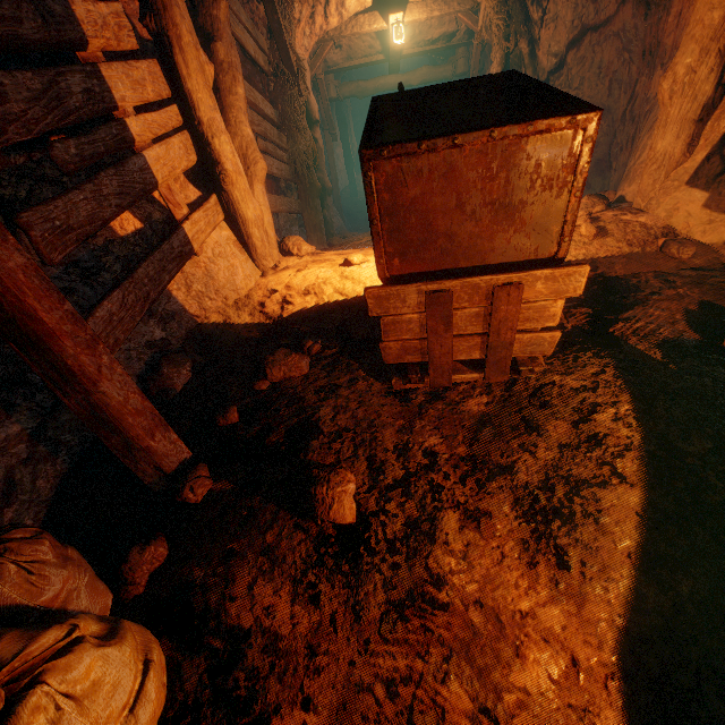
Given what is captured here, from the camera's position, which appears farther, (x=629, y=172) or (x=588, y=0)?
(x=588, y=0)

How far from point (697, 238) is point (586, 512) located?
2974 millimetres

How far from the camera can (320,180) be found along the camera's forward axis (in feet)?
27.8

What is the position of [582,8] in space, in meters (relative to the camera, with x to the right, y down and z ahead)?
(3.25, -5.22, 5.34)

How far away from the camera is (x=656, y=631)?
1457 millimetres

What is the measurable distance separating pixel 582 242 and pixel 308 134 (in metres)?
5.57

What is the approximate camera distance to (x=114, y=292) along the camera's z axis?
2.15m

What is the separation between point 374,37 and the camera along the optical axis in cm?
879

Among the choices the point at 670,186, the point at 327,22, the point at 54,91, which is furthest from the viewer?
the point at 327,22

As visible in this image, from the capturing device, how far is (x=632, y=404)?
2084 mm

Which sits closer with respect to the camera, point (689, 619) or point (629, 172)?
point (689, 619)

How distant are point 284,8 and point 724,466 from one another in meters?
7.95

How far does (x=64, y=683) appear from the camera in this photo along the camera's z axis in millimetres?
1168

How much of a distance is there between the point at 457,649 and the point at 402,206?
2012 millimetres

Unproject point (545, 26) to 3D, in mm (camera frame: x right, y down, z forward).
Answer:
(3121, -5729, 6184)

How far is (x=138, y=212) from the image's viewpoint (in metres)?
2.98

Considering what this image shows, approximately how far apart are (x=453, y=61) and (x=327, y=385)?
11.1m

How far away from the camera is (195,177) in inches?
141

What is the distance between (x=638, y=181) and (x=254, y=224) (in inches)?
162

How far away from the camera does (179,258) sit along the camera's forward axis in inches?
111

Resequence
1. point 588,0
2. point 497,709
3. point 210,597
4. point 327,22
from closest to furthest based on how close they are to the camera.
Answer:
point 497,709 → point 210,597 → point 588,0 → point 327,22

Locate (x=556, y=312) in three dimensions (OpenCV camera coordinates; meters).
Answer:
(1.11, -0.29, 2.08)

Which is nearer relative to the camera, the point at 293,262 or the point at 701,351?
the point at 701,351
